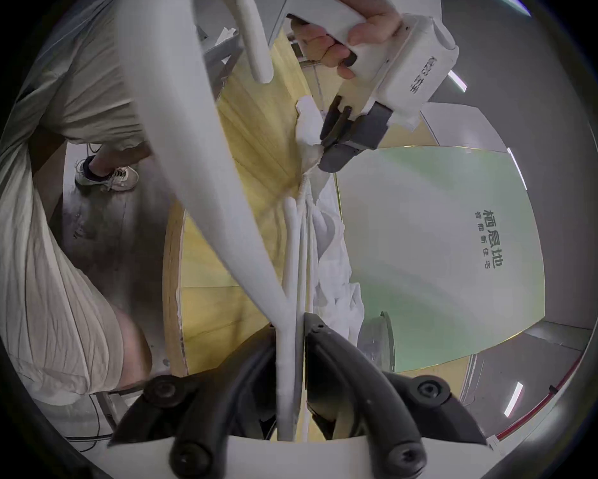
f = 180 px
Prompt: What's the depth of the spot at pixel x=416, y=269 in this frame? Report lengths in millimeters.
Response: 688 mm

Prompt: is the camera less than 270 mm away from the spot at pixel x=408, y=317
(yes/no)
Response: no

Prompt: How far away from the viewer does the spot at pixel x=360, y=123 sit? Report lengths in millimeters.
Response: 144 mm

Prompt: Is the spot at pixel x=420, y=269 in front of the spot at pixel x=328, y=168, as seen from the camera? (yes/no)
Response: no

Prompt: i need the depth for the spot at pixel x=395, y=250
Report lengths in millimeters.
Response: 737 mm

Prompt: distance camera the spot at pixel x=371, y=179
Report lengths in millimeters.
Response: 837 mm

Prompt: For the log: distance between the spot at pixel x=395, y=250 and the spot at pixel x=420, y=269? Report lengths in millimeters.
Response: 150 mm

